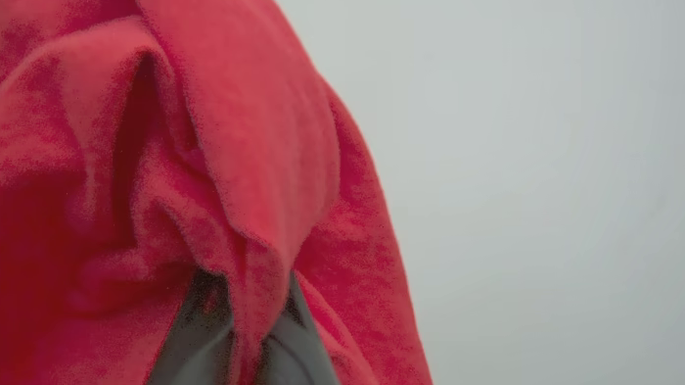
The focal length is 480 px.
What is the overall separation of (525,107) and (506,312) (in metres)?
0.26

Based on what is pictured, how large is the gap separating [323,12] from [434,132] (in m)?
0.23

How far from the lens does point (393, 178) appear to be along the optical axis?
0.69 m

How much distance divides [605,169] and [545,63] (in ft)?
0.45

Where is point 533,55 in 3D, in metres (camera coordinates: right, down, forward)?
(0.213, -0.155, 0.597)

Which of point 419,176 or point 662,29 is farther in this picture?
point 419,176

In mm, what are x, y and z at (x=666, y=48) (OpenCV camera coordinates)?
(327, -146, 550)

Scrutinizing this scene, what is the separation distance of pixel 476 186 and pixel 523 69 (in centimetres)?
14.8

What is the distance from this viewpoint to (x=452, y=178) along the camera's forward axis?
0.66m

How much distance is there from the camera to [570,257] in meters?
0.63

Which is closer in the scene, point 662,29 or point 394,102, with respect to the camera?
point 662,29

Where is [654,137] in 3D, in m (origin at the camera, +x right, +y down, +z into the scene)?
(0.327, -0.057, 0.569)

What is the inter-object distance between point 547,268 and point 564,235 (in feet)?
0.15

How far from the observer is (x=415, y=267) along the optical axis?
0.70 meters

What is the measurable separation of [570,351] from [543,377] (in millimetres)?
53

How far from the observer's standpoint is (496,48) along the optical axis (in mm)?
611

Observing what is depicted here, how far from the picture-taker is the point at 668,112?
1.839ft

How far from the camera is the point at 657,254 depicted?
1.937 feet

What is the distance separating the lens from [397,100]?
2.187 feet

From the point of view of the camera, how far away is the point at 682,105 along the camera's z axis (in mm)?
555
